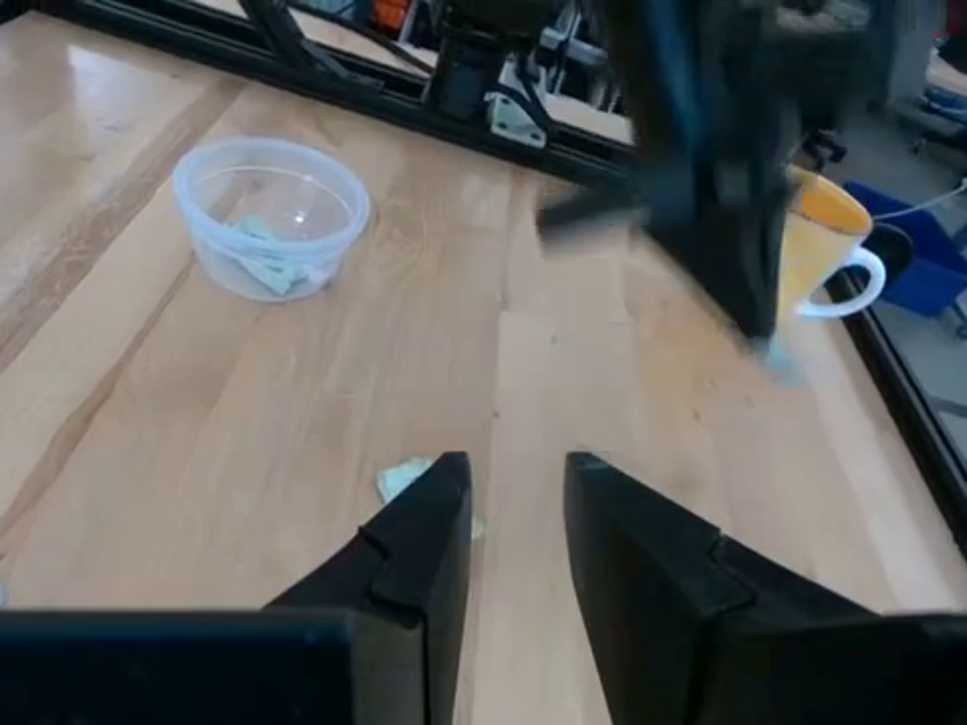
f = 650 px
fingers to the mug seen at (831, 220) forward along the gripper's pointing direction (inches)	13.5
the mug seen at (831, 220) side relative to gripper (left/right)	right
